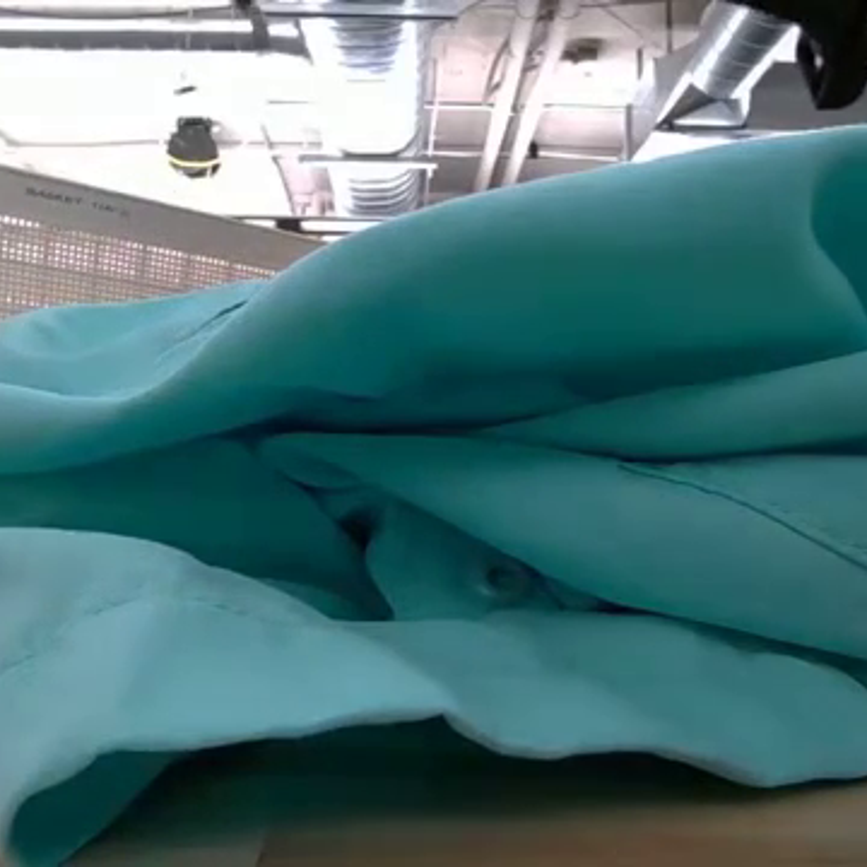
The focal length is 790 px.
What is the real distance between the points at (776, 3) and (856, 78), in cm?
6.9
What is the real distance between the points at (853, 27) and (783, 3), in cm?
5.9
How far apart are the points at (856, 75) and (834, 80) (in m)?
0.011
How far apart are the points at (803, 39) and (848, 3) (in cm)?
6.2
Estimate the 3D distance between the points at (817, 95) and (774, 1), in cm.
7.3
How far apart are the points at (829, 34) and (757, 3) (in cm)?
4.3
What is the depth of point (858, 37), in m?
0.448
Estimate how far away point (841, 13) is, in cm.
41.6
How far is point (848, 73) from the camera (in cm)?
44.6
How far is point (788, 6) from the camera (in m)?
0.423
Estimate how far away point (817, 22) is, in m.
0.425
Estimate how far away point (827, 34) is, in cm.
42.9
